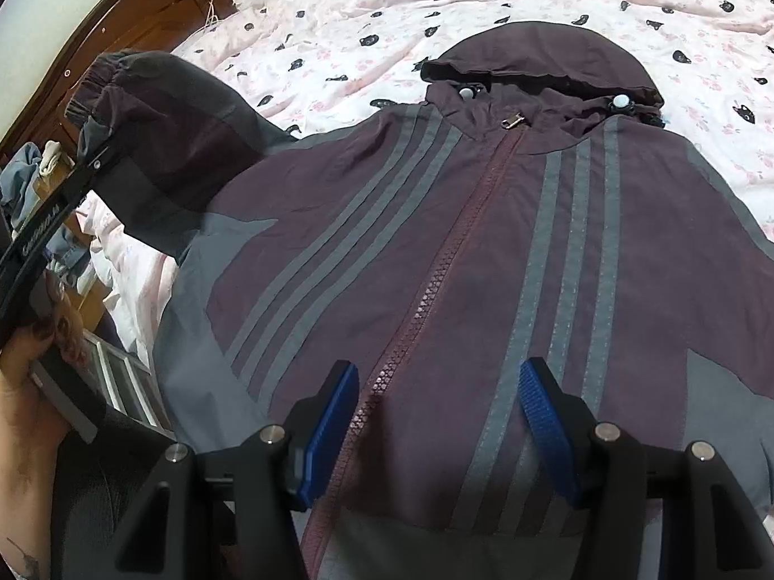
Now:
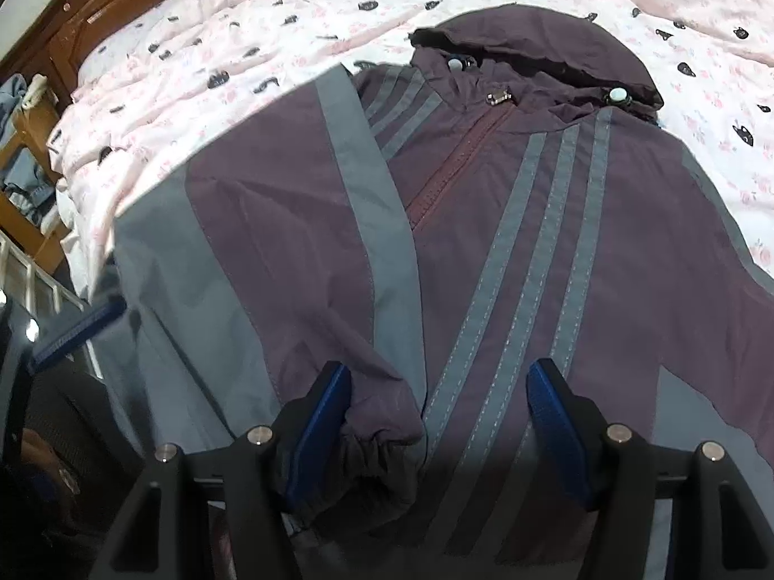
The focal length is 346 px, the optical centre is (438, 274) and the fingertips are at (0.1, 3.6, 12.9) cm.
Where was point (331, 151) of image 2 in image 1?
[370, 194]
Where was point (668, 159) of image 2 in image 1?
[674, 158]
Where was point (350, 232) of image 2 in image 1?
[402, 267]
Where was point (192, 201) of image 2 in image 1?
[239, 248]
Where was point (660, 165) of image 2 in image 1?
[667, 166]
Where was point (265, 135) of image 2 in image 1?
[301, 182]
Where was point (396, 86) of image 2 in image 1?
[417, 125]
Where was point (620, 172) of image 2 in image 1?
[632, 179]
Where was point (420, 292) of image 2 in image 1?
[471, 312]
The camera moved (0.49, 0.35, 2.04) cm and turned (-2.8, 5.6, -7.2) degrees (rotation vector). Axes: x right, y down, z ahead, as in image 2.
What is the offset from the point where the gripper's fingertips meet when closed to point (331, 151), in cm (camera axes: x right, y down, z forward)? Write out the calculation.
In image 1: (370, 194)
Lens distortion: too large to triangulate
Depth by eye ≈ 16.9 cm
Right of the camera ≈ -5.7 cm
Down from the camera ≈ -6.5 cm
From the fingertips = (right, down, depth) - fingertips = (-5.7, -6.5, 16.9) - (0.1, 3.6, 12.9) = (-5.8, -10.1, 4.0) cm
If I closed now, would that point be between the fingertips? no
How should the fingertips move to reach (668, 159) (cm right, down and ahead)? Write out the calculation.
In image 1: (674, 158)
Lens distortion: too large to triangulate
Depth by eye ≈ 15.8 cm
Right of the camera ≈ 13.2 cm
Down from the camera ≈ -6.6 cm
From the fingertips = (right, down, depth) - fingertips = (13.2, -6.6, 15.8) - (0.1, 3.6, 12.9) = (13.1, -10.2, 2.9) cm
If I closed now, would that point be between the fingertips? no
